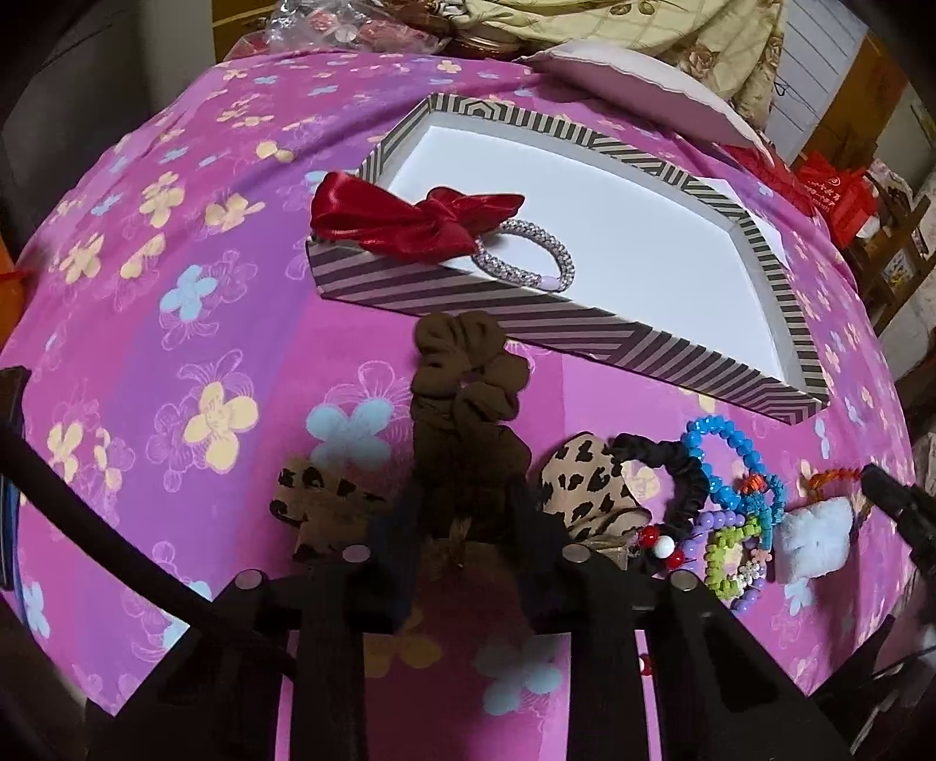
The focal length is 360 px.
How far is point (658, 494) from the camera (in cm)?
14.9
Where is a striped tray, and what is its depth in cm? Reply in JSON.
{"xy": [346, 273], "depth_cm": 14.4}
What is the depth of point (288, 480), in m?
0.12
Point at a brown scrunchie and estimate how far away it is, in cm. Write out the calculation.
Location: (466, 381)
Opposite edges: (468, 312), (473, 540)
Apparent size = √((473 − 468)² + (540 − 312)²) = 228 px
Actual size ≈ 8.4 cm
Distance = focal length × actual size / apparent size = 360 × 8.4 / 228 = 13.3 cm
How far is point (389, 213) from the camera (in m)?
0.14
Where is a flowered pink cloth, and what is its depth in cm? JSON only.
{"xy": [180, 342], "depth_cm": 13.9}
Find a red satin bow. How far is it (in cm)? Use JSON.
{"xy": [433, 230], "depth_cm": 13.7}
